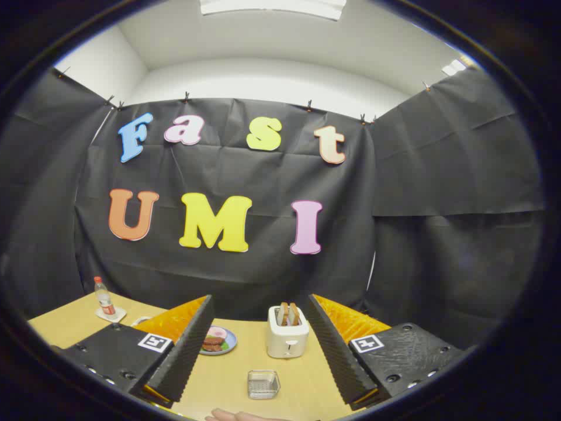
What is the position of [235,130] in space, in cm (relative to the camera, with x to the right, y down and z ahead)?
(-24.2, -50.9, 93.5)

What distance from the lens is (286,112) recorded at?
39.28 inches

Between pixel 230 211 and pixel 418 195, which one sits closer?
pixel 418 195

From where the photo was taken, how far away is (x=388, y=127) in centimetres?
83.6

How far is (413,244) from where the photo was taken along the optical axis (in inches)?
26.25

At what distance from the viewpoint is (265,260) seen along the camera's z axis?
89.1 centimetres

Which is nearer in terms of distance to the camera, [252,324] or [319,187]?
[252,324]

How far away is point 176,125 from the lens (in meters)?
0.876

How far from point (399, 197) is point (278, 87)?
106.8 cm

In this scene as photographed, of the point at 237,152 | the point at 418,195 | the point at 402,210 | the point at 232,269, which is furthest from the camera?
the point at 237,152

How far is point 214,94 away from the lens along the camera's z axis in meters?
0.937

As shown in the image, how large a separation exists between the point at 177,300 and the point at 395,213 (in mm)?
1214

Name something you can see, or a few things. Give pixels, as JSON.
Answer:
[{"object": "table", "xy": [69, 327]}]

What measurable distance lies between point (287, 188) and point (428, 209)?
68.8 centimetres

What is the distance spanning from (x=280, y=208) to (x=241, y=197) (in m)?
0.201

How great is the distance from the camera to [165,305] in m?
0.748

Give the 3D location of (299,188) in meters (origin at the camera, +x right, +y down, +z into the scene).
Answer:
(0.099, -0.129, 0.965)

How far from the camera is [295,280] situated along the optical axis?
2.976ft
